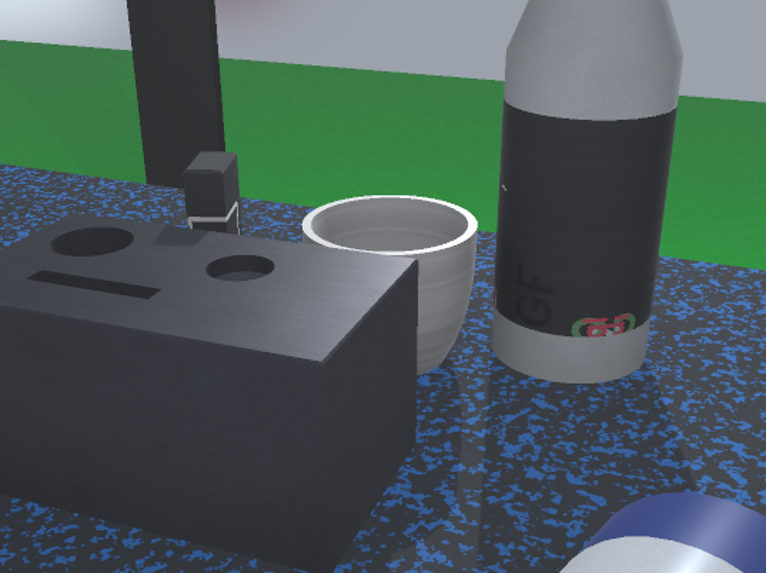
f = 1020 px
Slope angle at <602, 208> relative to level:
90 deg
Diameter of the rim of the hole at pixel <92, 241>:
2.1 cm
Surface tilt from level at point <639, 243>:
90 deg
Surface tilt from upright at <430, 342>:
16 deg
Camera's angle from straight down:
67 deg
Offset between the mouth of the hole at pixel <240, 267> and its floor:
0.4 cm
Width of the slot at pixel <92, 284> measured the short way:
0.6 cm
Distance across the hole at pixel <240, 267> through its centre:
1.6 cm
